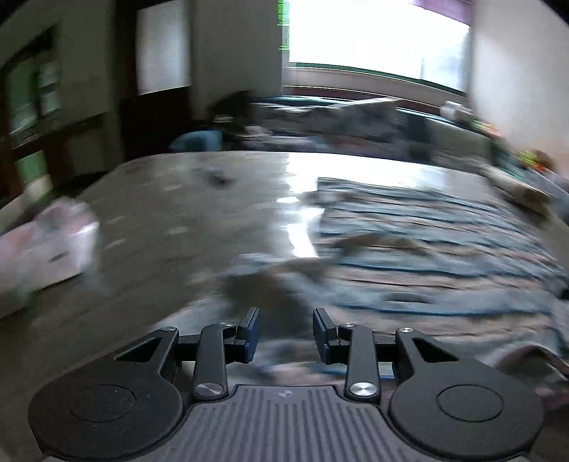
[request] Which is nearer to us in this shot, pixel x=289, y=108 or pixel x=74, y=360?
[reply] pixel x=74, y=360
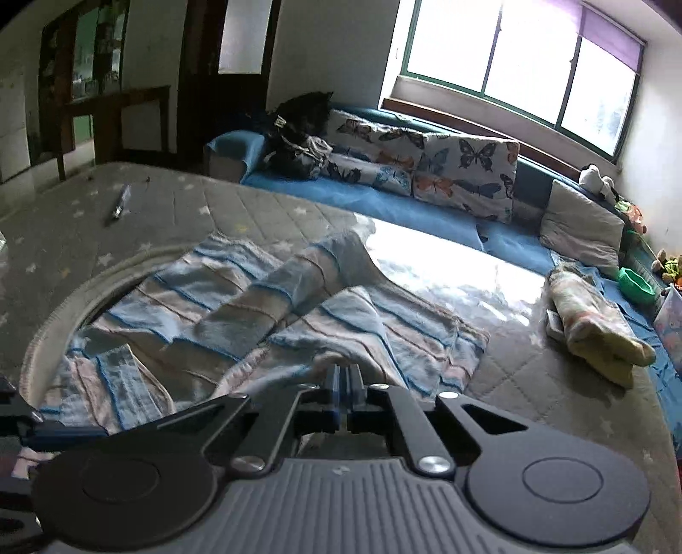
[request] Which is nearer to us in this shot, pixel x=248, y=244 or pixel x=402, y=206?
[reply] pixel x=248, y=244
